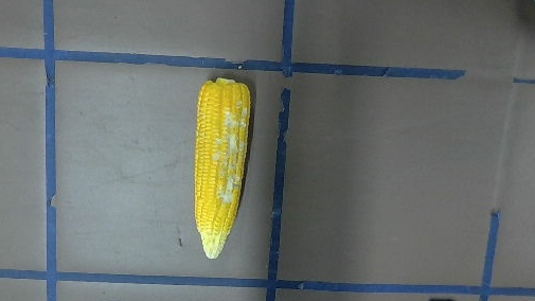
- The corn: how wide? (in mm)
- 46 millimetres
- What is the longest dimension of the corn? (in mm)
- 182 millimetres
